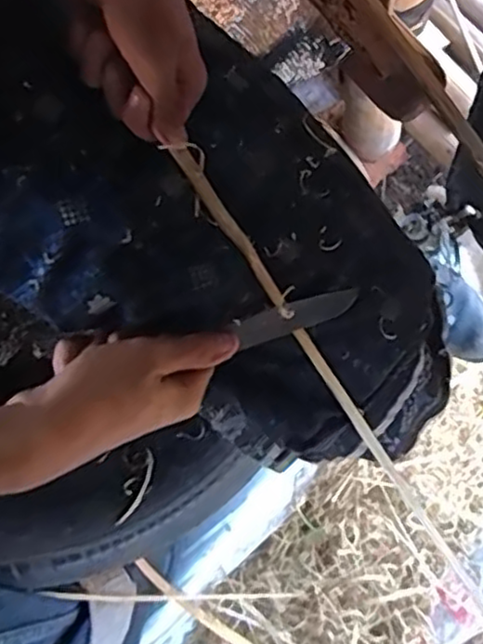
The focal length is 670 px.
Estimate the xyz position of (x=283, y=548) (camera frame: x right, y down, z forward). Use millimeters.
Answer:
(65, 300, 977)

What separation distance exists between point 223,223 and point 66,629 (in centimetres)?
50.2

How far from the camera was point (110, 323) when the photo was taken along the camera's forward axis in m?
0.414

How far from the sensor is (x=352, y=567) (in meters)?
0.952

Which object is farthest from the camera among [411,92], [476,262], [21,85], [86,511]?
[476,262]

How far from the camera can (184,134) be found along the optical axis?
0.388 m

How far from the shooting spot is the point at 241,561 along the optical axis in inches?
37.22

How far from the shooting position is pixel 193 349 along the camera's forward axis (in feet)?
1.336

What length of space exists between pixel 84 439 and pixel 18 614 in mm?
388

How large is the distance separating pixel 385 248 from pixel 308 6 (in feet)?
0.726

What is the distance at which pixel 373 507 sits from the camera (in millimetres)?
938

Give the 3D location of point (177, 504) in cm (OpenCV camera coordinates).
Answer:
(-5.5, 16.6, 68.7)

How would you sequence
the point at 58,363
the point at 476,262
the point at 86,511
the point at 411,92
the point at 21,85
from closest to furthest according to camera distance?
the point at 21,85 < the point at 58,363 < the point at 411,92 < the point at 86,511 < the point at 476,262

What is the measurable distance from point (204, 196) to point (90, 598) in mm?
519

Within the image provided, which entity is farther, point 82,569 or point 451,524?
point 451,524

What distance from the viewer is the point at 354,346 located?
438 mm

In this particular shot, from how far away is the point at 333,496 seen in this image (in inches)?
36.91

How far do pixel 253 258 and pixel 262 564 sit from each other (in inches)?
26.55

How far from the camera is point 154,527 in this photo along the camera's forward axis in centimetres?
68.5

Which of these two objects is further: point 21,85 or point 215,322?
point 215,322

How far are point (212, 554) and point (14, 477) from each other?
0.620m

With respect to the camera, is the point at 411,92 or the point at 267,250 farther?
the point at 411,92

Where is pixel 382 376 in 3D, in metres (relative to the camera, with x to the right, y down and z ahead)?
(0.095, 0.034, 0.447)
